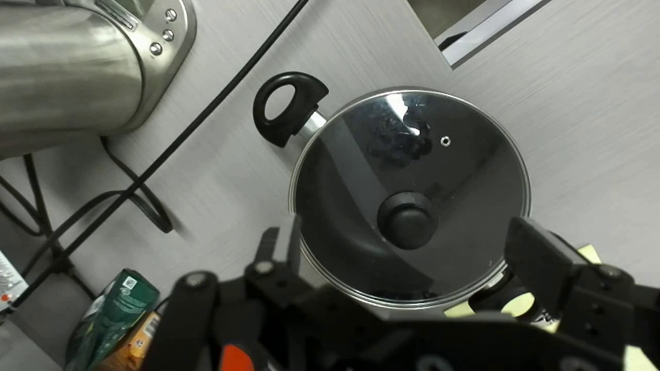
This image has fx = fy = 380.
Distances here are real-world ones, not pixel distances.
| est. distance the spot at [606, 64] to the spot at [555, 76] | 5.4 centimeters |
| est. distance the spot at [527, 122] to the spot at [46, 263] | 67.8 centimeters |
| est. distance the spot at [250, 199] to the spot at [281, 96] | 15.8 centimeters |
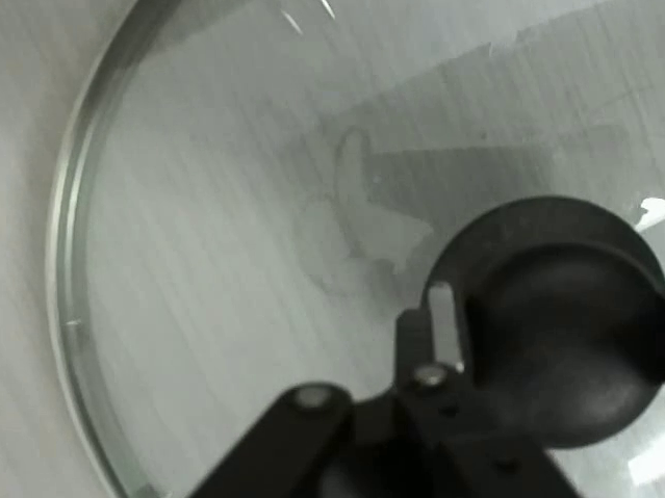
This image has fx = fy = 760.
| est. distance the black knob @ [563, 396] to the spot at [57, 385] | 14.7 centimeters |
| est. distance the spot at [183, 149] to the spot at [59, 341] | 6.3 centimeters |
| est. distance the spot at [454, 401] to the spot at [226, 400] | 12.3 centimeters |
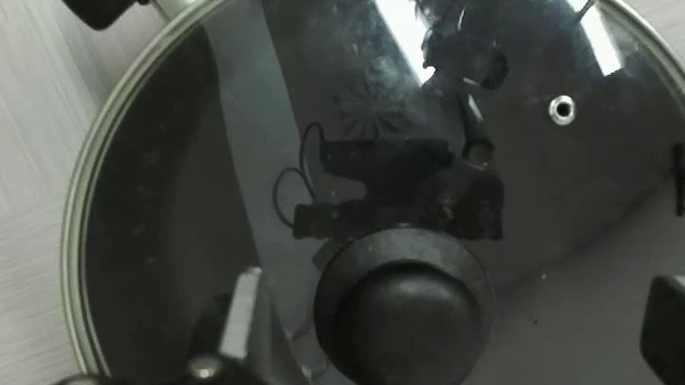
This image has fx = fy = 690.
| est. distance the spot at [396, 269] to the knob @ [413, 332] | 2.1 centimeters |
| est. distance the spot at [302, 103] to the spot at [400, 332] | 9.1 centimeters |
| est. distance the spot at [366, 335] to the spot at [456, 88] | 9.0 centimeters |
